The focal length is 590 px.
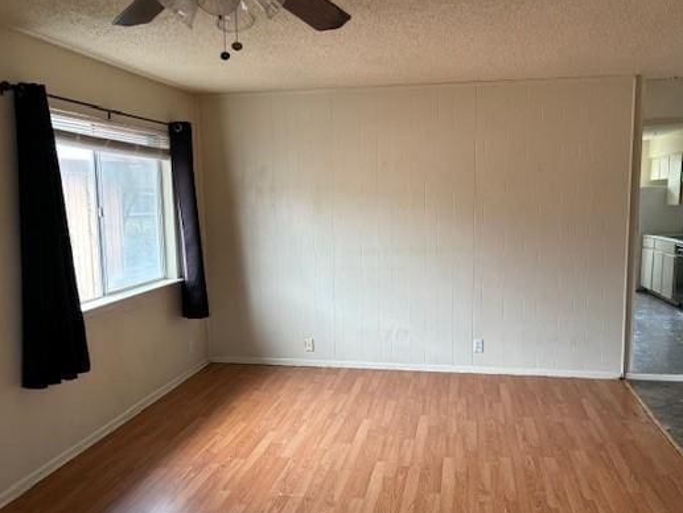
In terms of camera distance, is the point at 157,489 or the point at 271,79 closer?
the point at 157,489

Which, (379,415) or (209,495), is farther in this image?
(379,415)

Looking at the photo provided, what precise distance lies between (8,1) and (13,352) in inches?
65.5

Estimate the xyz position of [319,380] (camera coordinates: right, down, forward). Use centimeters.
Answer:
(-19, 102, 487)

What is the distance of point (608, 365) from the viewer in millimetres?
4759

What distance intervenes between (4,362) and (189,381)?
206 cm

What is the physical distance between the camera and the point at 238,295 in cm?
536

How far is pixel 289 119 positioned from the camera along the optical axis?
508cm

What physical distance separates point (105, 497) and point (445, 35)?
3.02 m

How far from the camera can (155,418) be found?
4.07 m

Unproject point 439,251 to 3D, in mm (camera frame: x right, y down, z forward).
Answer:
(811, -36, 4935)

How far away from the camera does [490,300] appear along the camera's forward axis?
192 inches

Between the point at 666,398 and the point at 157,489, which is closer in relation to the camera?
the point at 157,489

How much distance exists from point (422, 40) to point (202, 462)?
2706mm

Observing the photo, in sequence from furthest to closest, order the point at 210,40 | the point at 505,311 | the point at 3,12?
the point at 505,311 > the point at 210,40 > the point at 3,12

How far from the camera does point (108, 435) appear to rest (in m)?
3.77

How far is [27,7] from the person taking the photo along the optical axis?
2.70 m

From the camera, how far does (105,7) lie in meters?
2.72

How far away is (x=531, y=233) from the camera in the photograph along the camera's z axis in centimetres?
477

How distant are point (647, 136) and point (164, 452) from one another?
790 cm

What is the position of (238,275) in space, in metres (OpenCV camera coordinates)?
(-0.93, 0.17, 5.33)

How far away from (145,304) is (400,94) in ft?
8.53

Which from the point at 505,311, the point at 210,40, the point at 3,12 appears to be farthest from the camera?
the point at 505,311
